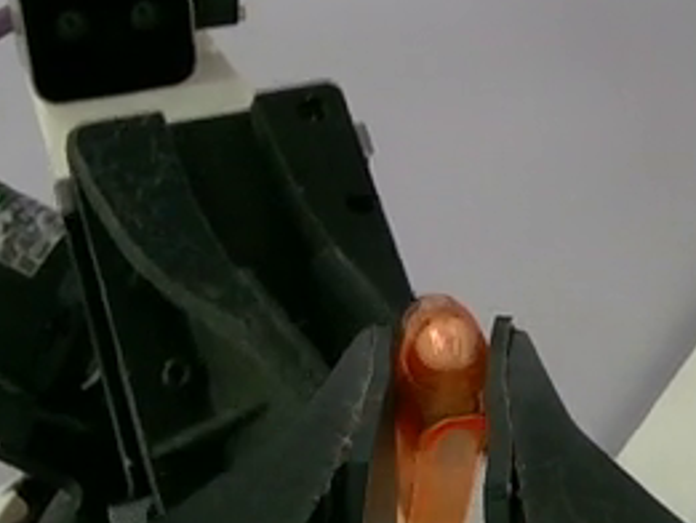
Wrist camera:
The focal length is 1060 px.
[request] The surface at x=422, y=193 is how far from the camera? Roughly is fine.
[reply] 0.74 metres.
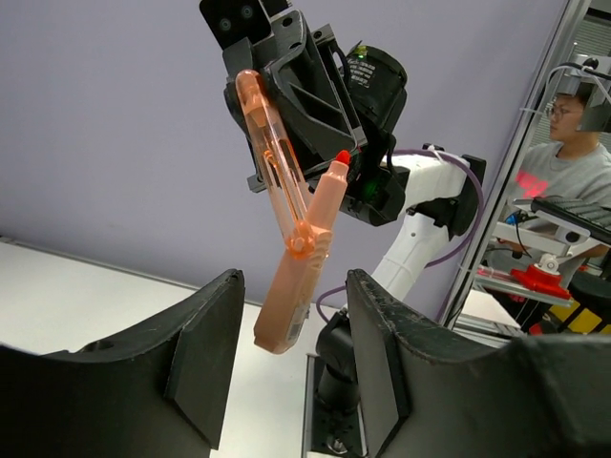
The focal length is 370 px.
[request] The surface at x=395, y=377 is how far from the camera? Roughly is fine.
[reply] 0.07 metres.
